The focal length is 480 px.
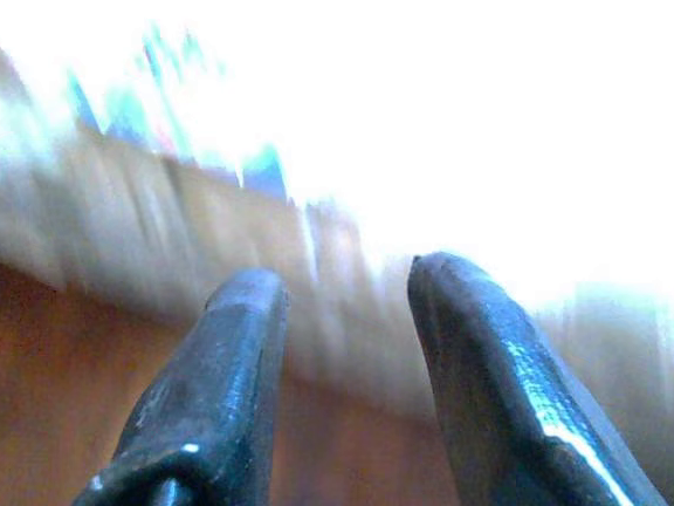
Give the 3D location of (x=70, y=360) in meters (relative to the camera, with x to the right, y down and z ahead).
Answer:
(-0.496, 0.200, 0.880)

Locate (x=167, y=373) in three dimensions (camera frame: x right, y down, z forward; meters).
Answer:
(-0.022, 0.016, 0.062)

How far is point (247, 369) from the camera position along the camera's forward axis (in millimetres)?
63

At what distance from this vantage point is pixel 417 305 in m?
0.098

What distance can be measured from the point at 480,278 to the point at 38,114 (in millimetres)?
417

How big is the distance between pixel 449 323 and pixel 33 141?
1.431 ft

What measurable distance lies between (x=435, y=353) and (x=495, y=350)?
2.6 cm

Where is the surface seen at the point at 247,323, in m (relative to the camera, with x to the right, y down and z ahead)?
(-0.013, 0.011, 0.070)

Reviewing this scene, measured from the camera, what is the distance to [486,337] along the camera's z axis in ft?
0.212

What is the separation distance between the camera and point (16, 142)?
1.330 feet

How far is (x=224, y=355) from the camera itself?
0.064 m

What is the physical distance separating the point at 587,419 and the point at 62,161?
1.478 ft

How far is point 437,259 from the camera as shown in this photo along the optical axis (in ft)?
0.304

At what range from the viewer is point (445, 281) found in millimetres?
82

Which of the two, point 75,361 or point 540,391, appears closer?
point 540,391

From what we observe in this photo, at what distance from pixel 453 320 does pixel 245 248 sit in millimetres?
324

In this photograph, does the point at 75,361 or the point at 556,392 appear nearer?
the point at 556,392

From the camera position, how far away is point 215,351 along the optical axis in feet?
0.211

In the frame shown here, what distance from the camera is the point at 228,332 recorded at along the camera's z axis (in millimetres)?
68
